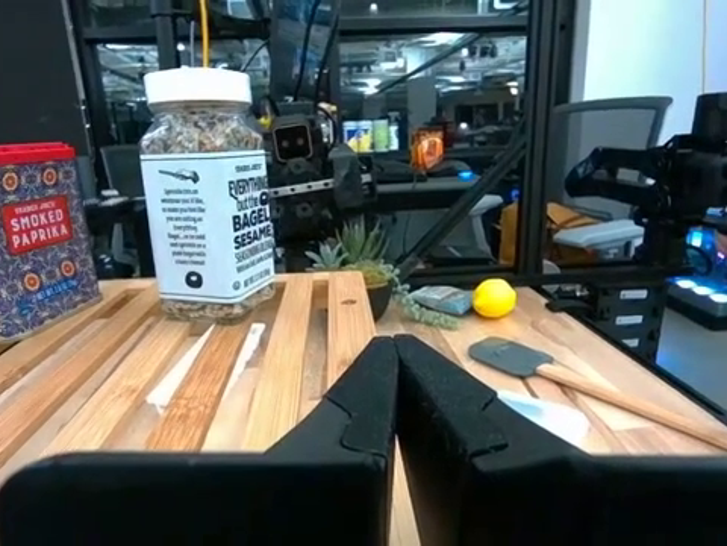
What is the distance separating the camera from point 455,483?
0.069 m

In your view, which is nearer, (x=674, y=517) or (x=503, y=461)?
(x=674, y=517)

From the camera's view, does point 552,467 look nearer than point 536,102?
Yes

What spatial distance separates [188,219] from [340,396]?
207mm

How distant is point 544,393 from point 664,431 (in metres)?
0.091

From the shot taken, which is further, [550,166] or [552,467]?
[550,166]

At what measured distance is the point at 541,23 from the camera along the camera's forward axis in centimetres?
70.8

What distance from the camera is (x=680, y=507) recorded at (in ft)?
0.115

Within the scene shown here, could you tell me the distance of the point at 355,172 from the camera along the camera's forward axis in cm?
59.1

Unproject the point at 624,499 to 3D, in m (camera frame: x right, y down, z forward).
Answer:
(0.018, 0.016, 0.035)

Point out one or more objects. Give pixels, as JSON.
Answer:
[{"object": "jar", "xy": [208, 193]}]

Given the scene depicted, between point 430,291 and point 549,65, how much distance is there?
370mm

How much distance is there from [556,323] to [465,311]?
106 millimetres

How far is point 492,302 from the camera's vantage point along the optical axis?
586 millimetres

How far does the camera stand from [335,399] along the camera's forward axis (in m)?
0.073

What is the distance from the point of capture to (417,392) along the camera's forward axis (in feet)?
0.282

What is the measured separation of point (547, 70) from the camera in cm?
71.4

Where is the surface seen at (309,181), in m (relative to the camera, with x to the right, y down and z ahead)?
(-0.066, -0.110, 0.592)
